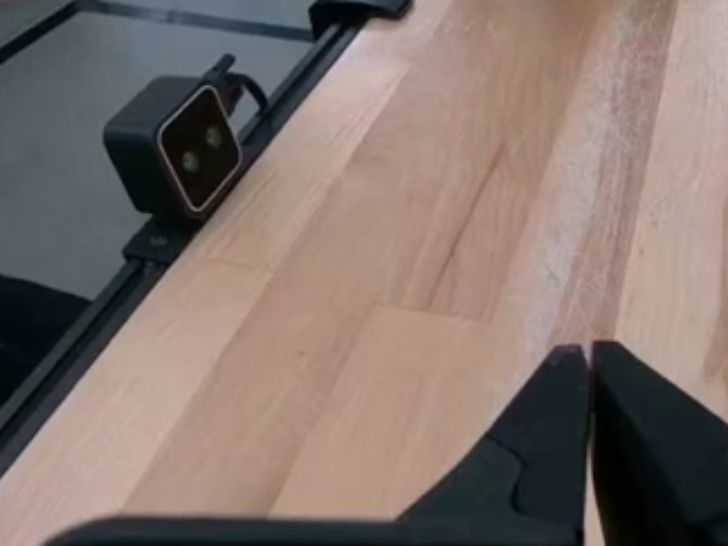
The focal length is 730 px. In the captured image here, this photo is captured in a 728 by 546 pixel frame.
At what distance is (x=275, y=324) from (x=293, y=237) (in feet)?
0.152

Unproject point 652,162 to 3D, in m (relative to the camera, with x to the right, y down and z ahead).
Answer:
(0.134, -0.051, 0.320)

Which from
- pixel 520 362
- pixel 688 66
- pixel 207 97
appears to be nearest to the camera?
pixel 520 362

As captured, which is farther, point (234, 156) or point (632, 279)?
point (234, 156)

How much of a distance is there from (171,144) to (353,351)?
109 mm

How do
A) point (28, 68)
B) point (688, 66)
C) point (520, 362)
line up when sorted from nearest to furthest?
1. point (520, 362)
2. point (688, 66)
3. point (28, 68)

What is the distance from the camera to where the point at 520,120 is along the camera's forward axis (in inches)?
13.89

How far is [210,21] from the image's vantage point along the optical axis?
199.8 cm

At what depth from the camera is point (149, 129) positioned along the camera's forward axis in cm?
29.2

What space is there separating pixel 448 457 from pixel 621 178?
0.157 metres

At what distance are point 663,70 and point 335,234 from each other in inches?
8.00

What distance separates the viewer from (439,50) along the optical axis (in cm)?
40.4

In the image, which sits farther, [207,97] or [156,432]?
[207,97]

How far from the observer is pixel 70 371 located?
284mm

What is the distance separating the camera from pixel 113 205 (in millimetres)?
1532

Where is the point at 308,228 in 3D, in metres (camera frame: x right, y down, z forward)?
(-0.022, -0.019, 0.320)

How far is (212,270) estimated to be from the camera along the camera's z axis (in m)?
0.310

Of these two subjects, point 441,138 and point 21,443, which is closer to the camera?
point 21,443

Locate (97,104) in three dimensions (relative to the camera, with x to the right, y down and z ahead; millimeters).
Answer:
(-602, -392, 1797)

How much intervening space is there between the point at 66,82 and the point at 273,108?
5.541ft

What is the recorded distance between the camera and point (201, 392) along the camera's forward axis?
0.271 meters

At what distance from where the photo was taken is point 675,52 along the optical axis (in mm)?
378

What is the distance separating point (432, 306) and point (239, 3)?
195.3 centimetres
